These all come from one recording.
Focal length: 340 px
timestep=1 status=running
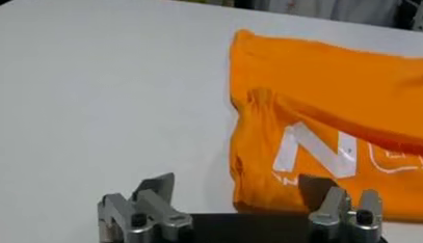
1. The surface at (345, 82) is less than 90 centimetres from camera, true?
Yes
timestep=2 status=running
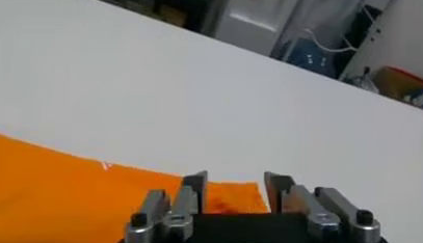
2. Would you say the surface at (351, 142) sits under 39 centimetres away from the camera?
No
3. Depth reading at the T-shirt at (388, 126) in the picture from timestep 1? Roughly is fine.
31 centimetres
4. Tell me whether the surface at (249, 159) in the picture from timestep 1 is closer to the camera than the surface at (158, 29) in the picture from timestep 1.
Yes
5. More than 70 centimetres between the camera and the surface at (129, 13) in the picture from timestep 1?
No
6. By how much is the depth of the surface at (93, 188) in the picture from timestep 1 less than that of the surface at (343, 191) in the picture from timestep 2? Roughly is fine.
21 centimetres
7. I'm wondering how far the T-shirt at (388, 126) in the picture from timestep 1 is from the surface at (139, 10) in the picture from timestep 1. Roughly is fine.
39 centimetres
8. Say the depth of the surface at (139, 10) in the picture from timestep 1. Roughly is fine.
53 centimetres
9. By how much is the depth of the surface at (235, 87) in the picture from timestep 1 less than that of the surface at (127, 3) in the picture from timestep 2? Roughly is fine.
146 centimetres
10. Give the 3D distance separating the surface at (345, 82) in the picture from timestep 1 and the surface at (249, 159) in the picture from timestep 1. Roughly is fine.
20 centimetres
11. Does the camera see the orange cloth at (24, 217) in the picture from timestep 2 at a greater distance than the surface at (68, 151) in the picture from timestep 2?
No
